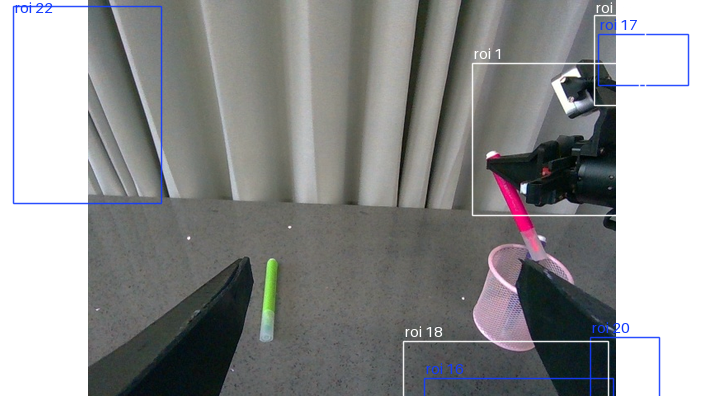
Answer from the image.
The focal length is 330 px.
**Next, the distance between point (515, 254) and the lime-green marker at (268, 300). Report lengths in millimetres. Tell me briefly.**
Close to 321 millimetres.

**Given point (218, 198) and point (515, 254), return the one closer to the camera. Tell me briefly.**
Pretty sure it's point (515, 254).

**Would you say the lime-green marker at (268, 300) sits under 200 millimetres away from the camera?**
Nope

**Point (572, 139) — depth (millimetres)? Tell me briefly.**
Somewhere near 293 millimetres.

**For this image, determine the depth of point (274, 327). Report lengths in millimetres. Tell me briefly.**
It's about 407 millimetres away.

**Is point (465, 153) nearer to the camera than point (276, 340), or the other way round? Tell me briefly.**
Point (276, 340), by the look of it.

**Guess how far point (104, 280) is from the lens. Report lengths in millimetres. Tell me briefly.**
Roughly 464 millimetres.

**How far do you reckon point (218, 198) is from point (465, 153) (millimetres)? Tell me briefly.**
Looks like 512 millimetres.

